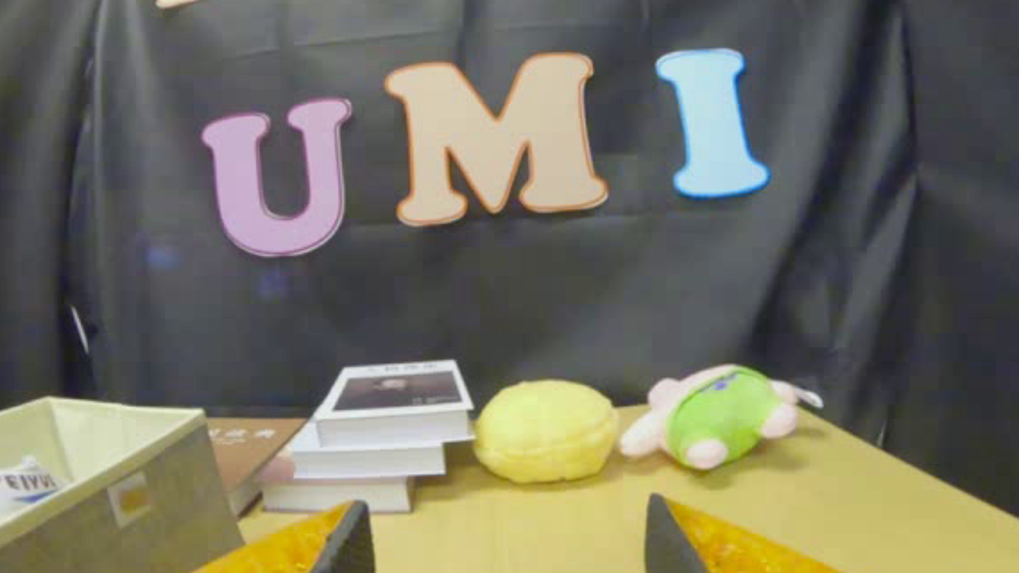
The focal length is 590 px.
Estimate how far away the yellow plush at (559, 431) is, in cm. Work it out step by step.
Actual size ≈ 16.2 cm
Opposite edges: (475, 431), (618, 431)
Size in the image = 618 − 475 = 143 px
Depth = focal length × actual size ÷ size in the image = 590 × 16.2 ÷ 143 = 66.8 cm
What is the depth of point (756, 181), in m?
1.04
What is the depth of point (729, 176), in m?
1.04
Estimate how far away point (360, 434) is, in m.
0.60
